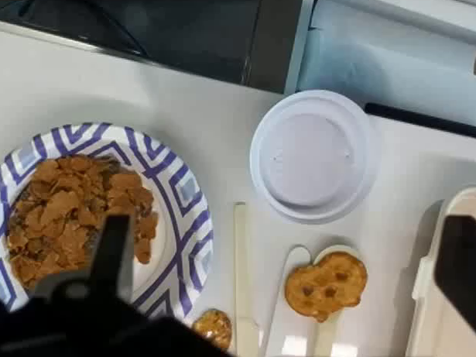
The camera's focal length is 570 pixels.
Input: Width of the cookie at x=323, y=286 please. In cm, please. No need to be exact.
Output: 4 centimetres
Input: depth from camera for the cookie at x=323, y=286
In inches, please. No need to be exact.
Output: 16 inches
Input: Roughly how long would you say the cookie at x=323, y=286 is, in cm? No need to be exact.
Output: 6 centimetres
